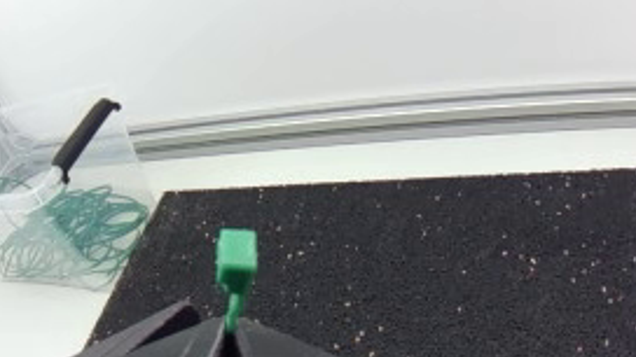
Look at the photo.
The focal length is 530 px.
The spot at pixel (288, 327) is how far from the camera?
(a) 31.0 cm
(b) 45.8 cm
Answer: b
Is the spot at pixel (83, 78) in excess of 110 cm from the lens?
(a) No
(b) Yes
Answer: a
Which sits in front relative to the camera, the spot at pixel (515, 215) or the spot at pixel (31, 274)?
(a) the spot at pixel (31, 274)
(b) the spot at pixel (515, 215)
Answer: b
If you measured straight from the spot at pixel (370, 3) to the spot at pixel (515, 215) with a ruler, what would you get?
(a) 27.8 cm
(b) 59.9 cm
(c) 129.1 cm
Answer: a
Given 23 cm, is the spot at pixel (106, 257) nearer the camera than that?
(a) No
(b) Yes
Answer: a
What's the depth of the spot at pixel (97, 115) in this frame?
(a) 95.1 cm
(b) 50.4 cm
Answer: b
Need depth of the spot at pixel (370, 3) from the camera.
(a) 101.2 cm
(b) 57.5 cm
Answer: b
